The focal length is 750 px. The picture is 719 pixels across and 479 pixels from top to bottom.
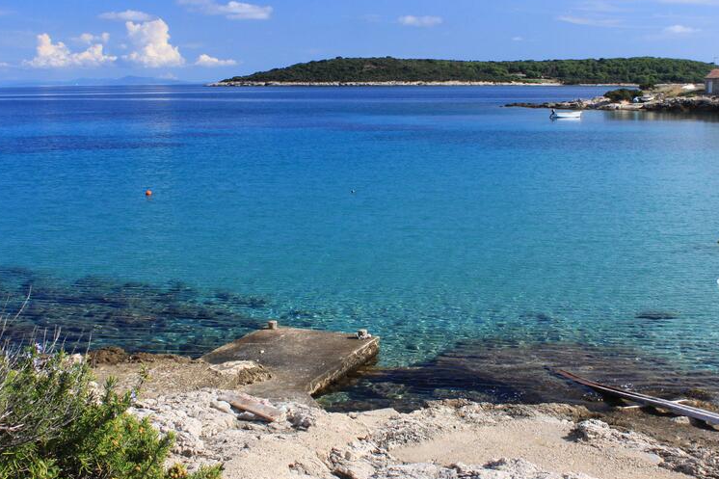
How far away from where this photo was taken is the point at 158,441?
17.3ft

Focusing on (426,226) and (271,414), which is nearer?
(271,414)

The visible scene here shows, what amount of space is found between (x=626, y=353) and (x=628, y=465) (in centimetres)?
552

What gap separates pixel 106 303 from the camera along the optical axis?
18.8 m

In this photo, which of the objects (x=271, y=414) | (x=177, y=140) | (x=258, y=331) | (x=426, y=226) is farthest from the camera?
(x=177, y=140)

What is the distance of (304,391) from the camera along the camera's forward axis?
13.0 m

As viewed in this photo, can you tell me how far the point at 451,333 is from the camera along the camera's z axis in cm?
1655

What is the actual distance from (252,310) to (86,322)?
151 inches

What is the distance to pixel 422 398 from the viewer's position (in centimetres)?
1317

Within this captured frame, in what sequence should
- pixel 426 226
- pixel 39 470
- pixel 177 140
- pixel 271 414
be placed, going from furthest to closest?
pixel 177 140 > pixel 426 226 > pixel 271 414 > pixel 39 470

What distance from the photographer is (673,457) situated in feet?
33.8

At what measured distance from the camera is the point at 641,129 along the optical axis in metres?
75.2

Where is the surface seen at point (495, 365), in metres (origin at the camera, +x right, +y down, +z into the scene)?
(2.62, 2.42, 14.60)

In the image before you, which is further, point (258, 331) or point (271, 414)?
point (258, 331)

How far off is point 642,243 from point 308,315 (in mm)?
12794

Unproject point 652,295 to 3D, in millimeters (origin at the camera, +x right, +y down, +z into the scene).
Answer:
(7443, 1411, 19221)

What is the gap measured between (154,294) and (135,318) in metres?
2.14

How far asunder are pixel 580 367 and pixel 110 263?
14474 mm

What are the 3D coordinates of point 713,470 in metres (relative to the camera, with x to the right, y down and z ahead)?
(4.54, 2.96, 9.80)

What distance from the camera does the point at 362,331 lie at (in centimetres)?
1552

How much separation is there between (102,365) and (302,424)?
15.6 ft

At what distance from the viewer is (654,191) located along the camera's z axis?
36.1 metres
